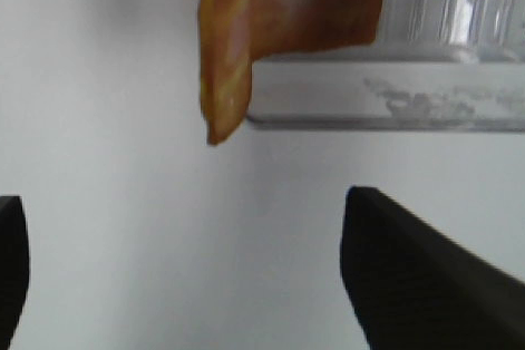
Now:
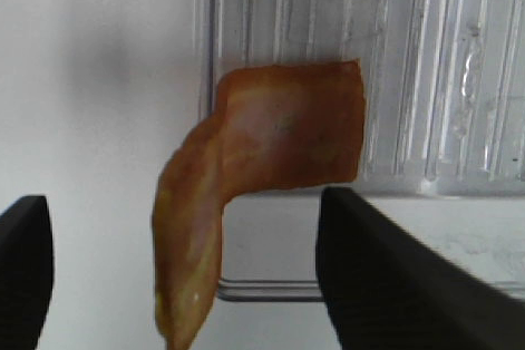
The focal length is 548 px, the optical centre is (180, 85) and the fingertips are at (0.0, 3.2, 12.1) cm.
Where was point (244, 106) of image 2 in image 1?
out of view
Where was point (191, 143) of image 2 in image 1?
out of view
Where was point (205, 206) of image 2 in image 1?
[240, 25]
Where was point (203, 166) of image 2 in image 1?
out of view
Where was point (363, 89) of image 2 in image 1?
out of view
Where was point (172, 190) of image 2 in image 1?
out of view
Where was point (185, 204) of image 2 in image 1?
[225, 11]
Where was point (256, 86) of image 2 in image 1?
out of view
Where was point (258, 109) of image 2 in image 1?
out of view
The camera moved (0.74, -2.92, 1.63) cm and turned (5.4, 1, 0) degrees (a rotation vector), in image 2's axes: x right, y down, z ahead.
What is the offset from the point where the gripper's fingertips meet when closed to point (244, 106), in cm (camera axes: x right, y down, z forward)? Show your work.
Match in image 1: out of view, so can't triangulate
Estimated depth ≈ 18.1 cm
Right of the camera = (x − centre x) × depth ÷ focal length = (244 − 180) × 18.1 ÷ 548 = 2.1 cm
Down from the camera = (y − centre y) × depth ÷ focal length = (106 − 85) × 18.1 ÷ 548 = 0.7 cm
From the fingertips = (right, down, depth) − fingertips = (2.1, 0.7, 18.1) − (0.0, 3.2, 12.1) = (2.1, -2.5, 6.0) cm
Would closing now pinch that exact spot? no
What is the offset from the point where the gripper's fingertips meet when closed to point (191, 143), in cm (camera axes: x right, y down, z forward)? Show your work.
Match in image 1: out of view, so can't triangulate
Estimated depth ≈ 11.6 cm
Right of the camera = (x − centre x) × depth ÷ focal length = (191 − 180) × 11.6 ÷ 548 = 0.2 cm
Down from the camera = (y − centre y) × depth ÷ focal length = (143 − 85) × 11.6 ÷ 548 = 1.2 cm
From the fingertips = (right, down, depth) − fingertips = (0.2, 1.2, 11.6) − (0.0, 3.2, 12.1) = (0.2, -2.0, -0.5) cm
Would closing now pinch that exact spot? no
